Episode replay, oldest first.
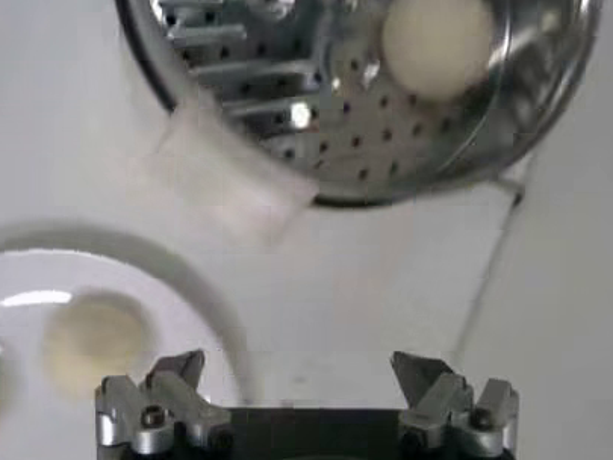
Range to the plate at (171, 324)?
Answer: 40 centimetres.
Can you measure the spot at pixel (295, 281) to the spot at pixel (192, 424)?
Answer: 31 centimetres.
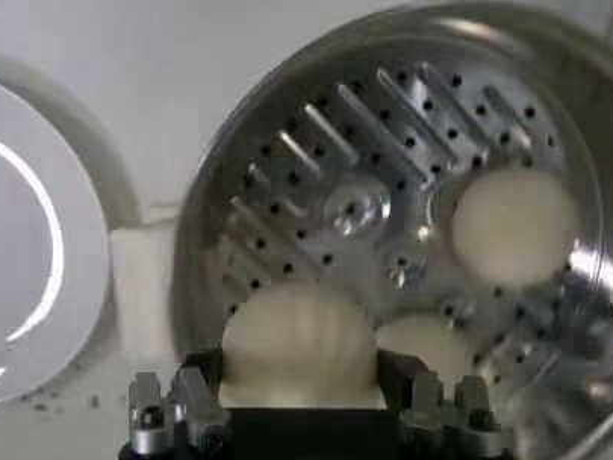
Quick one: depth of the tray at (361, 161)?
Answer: 32 centimetres.
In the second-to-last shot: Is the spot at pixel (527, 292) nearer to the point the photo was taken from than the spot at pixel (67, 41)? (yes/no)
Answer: No.
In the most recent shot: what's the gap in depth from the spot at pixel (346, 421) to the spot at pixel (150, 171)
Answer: 29 centimetres.
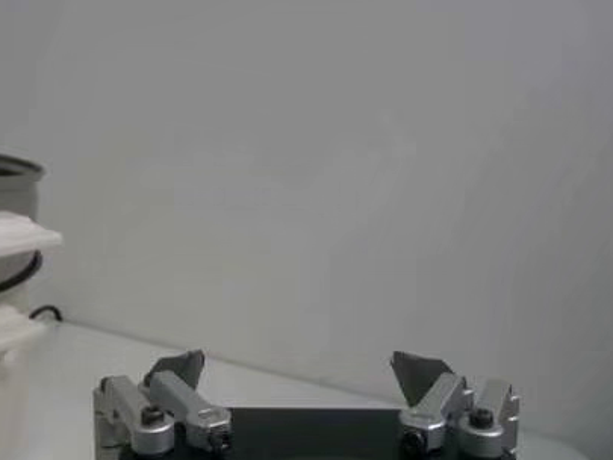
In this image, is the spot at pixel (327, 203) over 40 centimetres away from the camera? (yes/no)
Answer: Yes.
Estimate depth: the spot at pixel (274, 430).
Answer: 15 centimetres.
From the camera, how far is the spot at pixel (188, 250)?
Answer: 58 centimetres.
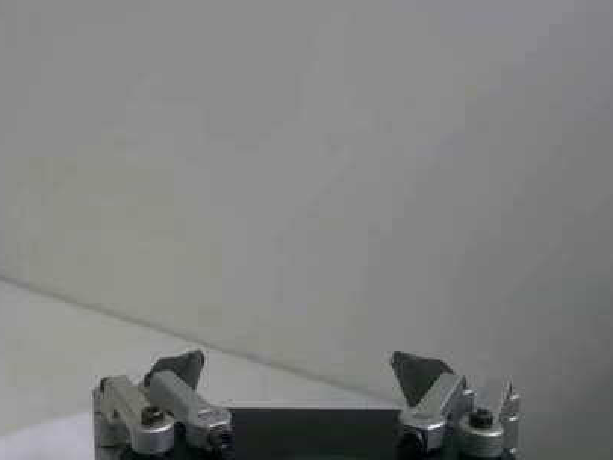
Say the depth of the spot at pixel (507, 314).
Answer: 52 centimetres.
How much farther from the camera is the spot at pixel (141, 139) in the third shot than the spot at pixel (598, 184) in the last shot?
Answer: 9 centimetres.
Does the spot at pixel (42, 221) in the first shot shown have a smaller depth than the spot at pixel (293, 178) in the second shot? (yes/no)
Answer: No.
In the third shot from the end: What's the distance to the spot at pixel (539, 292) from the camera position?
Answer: 36 centimetres.
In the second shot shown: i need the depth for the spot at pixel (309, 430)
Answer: 15 centimetres.
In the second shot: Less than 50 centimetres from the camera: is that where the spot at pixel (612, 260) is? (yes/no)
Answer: Yes.
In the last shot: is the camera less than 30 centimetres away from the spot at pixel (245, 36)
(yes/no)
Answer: No.
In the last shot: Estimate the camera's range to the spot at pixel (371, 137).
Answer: 51 centimetres.
